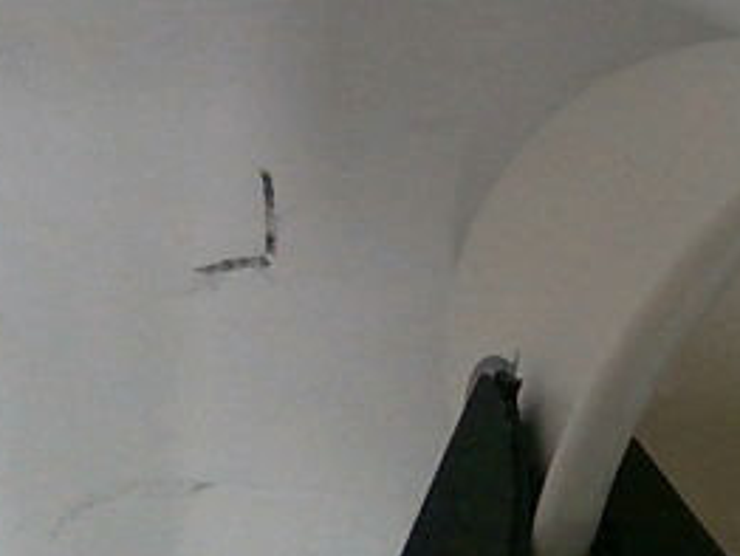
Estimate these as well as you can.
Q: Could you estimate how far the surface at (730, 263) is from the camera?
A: Looks like 7.3 cm.
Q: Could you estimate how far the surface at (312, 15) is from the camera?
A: Looks like 17.2 cm.
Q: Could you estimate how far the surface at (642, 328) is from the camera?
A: Looks like 7.5 cm.
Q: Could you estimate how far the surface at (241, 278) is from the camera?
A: Looks like 17.9 cm.
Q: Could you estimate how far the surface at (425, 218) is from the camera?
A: Looks like 17.7 cm.
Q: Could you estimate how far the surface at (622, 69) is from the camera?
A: Looks like 17.2 cm.
